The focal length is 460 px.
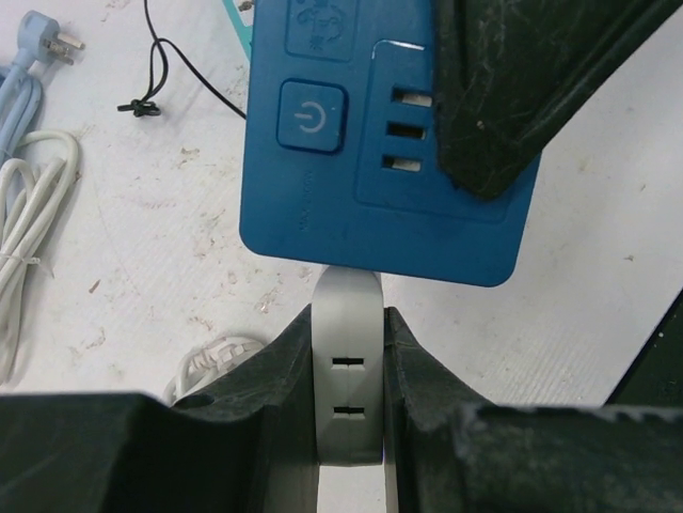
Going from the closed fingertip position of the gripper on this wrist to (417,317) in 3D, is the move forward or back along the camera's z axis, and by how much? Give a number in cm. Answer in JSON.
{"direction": "forward", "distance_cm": 17.0}

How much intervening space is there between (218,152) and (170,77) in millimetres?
81

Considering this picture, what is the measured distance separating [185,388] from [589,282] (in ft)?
0.94

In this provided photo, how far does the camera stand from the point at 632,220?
0.992ft

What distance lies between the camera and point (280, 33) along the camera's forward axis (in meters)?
0.09

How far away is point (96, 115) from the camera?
1.293 feet

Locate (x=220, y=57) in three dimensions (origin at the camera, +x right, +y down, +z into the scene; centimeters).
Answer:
(-9.7, -16.1, 38.2)

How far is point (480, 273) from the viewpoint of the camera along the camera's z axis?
96mm

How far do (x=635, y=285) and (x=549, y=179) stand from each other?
0.09 metres

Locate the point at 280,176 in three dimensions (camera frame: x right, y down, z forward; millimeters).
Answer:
(-12, -16, 94)

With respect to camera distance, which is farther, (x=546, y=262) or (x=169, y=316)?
(x=169, y=316)

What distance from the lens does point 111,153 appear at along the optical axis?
38.6cm

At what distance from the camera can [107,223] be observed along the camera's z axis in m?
0.38

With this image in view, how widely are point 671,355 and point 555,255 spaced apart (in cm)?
9.7

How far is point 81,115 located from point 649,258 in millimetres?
450

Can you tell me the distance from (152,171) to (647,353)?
384mm

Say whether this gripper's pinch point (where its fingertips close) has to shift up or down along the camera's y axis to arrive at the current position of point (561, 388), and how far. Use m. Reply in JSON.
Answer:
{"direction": "down", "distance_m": 0.069}

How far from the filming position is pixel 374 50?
0.09 meters

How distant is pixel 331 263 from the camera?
0.321 feet

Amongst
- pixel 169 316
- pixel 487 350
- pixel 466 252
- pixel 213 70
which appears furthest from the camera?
pixel 213 70

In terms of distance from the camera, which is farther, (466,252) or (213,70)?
(213,70)

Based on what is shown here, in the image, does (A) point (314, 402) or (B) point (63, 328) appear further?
(B) point (63, 328)

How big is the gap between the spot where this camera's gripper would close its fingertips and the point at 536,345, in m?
0.20

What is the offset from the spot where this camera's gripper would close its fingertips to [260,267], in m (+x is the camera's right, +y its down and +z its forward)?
(-0.063, -0.010, 0.197)

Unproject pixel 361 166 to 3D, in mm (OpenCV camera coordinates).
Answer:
(4, -18, 92)

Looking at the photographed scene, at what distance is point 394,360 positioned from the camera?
3.81 inches

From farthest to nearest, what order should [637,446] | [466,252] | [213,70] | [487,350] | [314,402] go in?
[213,70]
[487,350]
[466,252]
[314,402]
[637,446]
